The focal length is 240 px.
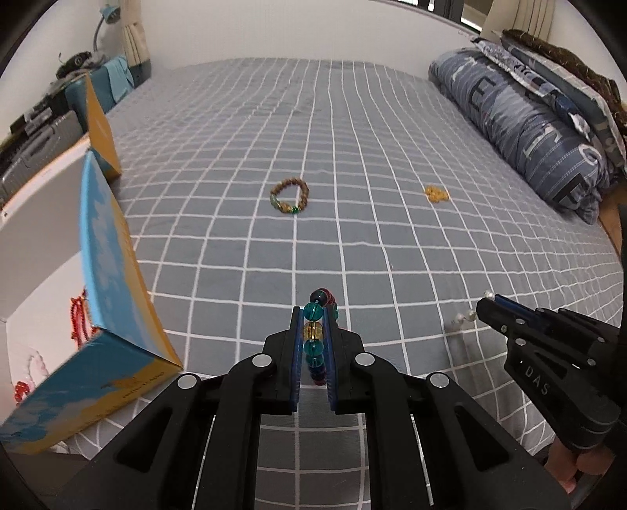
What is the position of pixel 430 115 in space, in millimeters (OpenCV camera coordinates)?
(403, -483, 642)

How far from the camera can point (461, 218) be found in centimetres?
31.4

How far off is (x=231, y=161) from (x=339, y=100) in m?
0.462

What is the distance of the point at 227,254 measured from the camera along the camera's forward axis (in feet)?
0.802

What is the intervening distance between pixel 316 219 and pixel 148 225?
0.720 feet

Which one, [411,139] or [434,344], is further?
[411,139]

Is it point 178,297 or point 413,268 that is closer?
point 178,297

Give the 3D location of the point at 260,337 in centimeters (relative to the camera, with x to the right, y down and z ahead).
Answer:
(-4.5, 7.0, 19.9)

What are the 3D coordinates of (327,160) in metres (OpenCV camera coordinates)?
(0.027, -0.162, 0.379)

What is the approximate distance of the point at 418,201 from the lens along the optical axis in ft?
1.072

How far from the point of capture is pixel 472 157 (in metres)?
0.490

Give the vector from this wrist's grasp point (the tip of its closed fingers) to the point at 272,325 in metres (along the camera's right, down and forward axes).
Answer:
(-0.035, 0.026, 0.076)

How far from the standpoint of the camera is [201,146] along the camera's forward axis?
395 mm

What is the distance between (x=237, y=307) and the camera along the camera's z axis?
21.4 cm

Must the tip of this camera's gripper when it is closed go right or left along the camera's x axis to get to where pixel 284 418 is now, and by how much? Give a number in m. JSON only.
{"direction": "left", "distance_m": 0.021}

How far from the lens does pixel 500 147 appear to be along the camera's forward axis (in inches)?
21.68

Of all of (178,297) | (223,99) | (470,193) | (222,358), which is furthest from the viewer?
(223,99)

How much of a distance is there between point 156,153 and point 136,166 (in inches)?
2.02

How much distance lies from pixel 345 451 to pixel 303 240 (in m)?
0.211

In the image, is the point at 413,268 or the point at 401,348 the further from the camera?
the point at 413,268

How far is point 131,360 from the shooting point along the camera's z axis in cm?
11.0

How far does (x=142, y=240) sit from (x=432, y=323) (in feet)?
1.127

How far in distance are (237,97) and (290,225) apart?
0.597 meters

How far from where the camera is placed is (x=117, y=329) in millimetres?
93

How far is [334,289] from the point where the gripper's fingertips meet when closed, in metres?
0.103

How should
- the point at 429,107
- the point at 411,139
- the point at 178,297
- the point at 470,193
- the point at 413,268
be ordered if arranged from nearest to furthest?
the point at 178,297 → the point at 413,268 → the point at 470,193 → the point at 411,139 → the point at 429,107

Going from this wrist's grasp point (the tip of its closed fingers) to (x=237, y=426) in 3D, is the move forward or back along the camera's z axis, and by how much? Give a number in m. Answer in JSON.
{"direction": "back", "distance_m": 0.085}
